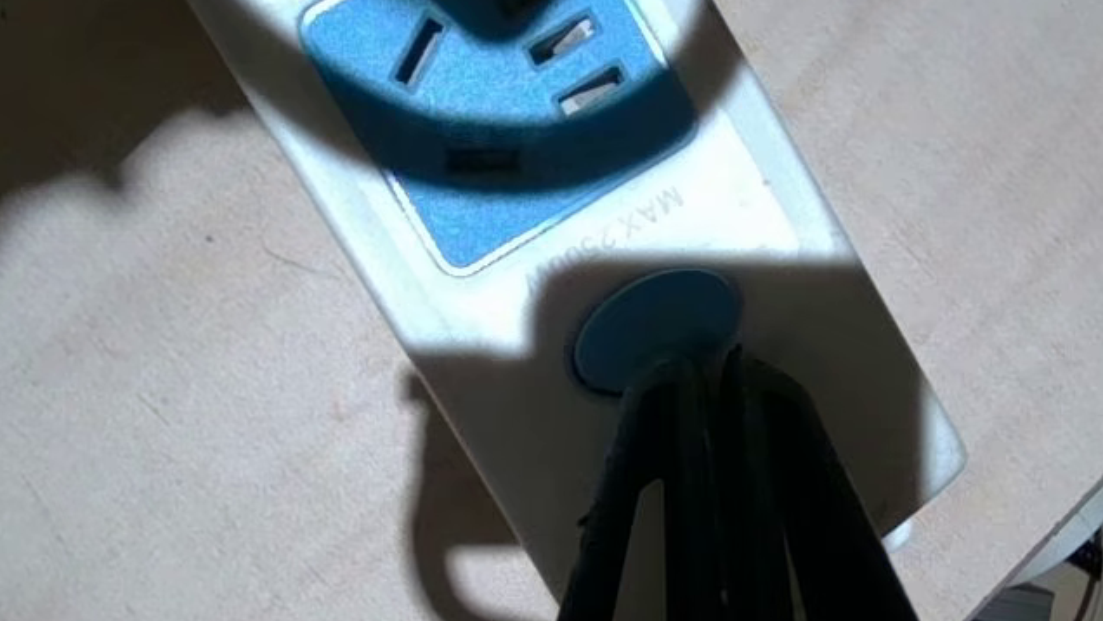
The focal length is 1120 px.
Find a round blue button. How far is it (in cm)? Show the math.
Location: (647, 320)
Edge pixels: (570, 364), (738, 290)
Span in pixels = √((738 - 570)² + (364 - 290)²) = 184 px
Actual span ≈ 2.1 cm
Distance = focal length × actual span / span in pixels = 1120 × 2.1 / 184 = 12.8 cm
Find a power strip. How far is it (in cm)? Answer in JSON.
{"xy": [706, 212], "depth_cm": 12.8}
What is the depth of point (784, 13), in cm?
19.1
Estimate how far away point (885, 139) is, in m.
0.195
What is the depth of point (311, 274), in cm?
17.8
